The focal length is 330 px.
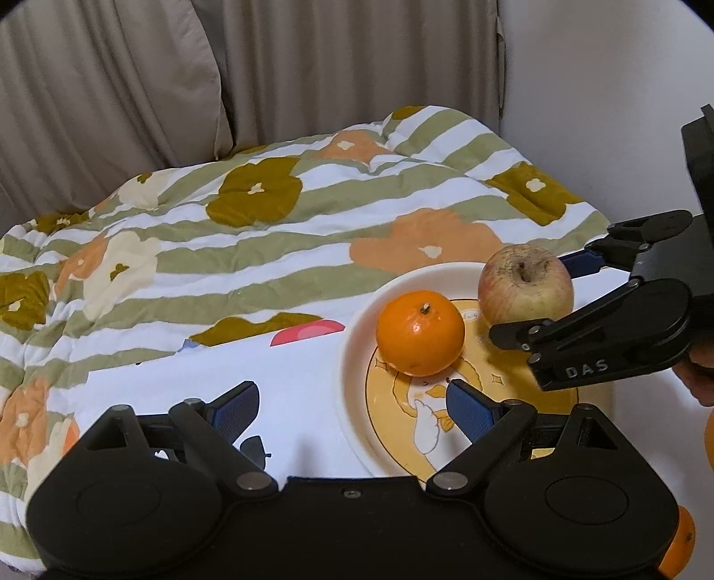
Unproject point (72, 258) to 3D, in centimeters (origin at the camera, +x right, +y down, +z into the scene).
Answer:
(-83.4, -15.3, 72.0)

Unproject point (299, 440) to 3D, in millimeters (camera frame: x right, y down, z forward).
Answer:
(-37, 90, 216)

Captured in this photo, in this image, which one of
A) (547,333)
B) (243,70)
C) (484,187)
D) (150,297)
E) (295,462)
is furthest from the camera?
(243,70)

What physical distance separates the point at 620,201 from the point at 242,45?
121.8cm

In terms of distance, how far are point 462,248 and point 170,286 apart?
0.58 meters

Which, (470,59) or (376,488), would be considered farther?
(470,59)

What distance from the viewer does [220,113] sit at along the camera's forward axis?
2.692 feet

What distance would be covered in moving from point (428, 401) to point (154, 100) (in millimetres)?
1139

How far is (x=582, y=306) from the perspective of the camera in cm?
26.4

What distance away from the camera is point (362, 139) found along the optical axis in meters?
0.94

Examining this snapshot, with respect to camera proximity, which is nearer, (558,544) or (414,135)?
(558,544)

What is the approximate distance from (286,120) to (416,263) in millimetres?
816

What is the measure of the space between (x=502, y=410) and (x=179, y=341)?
1.833 feet

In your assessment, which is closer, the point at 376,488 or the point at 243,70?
the point at 376,488

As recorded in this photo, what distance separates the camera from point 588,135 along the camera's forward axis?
702 millimetres

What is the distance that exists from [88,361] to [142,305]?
0.17m

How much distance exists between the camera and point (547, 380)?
13.6cm

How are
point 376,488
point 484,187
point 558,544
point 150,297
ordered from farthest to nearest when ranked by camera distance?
1. point 484,187
2. point 150,297
3. point 376,488
4. point 558,544

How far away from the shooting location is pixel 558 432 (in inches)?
3.28

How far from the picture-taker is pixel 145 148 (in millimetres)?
921

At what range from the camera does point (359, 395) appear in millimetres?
218

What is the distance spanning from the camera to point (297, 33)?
31.27 inches

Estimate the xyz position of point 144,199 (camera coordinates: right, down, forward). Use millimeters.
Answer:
(-684, -365, 899)
